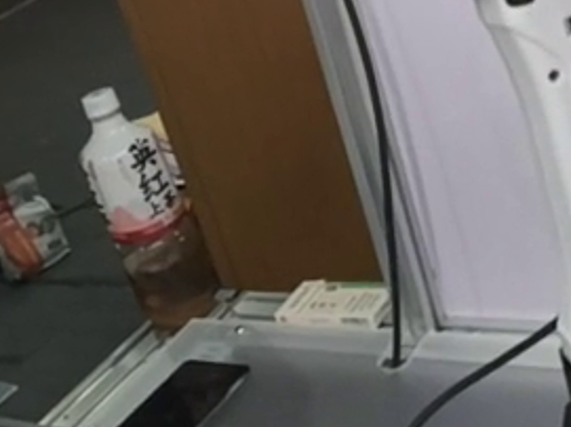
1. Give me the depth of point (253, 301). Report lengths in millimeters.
1007 millimeters.
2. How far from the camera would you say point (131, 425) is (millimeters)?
859 millimeters from the camera.
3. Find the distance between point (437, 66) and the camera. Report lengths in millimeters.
Maybe 761 millimeters.
